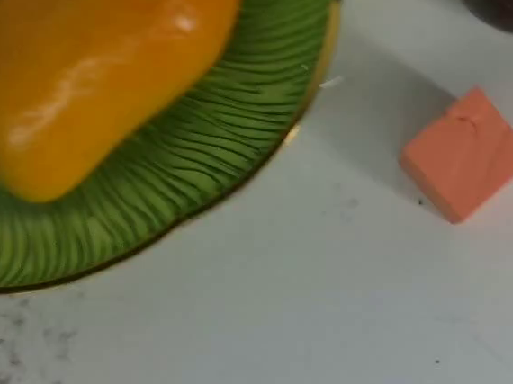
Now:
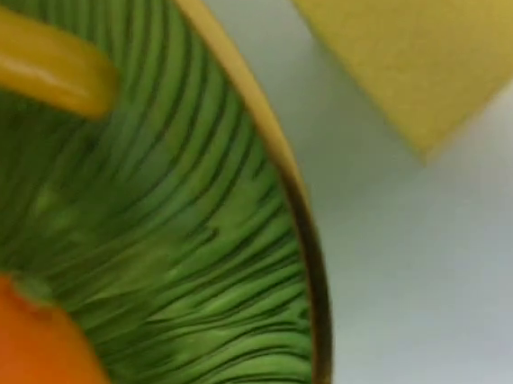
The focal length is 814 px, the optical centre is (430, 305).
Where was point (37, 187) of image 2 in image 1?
out of view
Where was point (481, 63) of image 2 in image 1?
out of view
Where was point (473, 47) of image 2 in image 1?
out of view
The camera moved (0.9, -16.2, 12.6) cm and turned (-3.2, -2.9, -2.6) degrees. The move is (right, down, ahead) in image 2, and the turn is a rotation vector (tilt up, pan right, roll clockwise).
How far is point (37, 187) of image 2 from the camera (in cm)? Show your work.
Match in image 1: out of view, so can't triangulate
Estimated depth ≈ 17.5 cm
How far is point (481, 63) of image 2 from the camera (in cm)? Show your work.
Match in image 1: out of view, so can't triangulate
Estimated depth ≈ 13.9 cm
